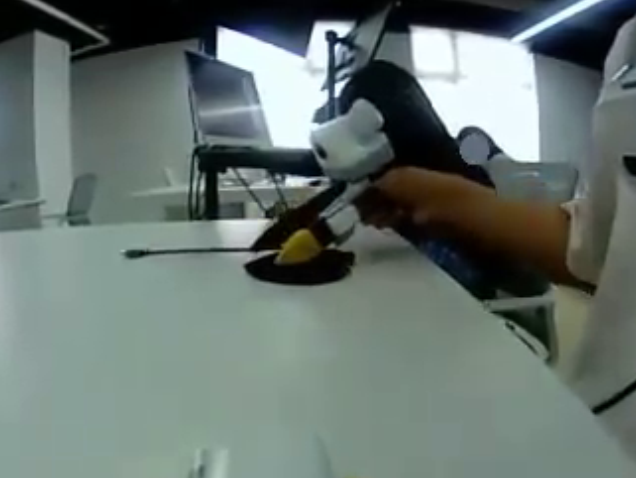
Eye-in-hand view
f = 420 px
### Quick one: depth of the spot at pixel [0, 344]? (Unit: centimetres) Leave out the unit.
21.2

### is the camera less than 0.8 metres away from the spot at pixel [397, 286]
yes

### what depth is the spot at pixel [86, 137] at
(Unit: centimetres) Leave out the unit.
456.7

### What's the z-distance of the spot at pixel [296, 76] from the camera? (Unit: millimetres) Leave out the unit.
4648

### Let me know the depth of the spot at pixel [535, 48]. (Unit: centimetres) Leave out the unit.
457.6

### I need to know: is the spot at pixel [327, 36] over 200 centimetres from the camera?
no

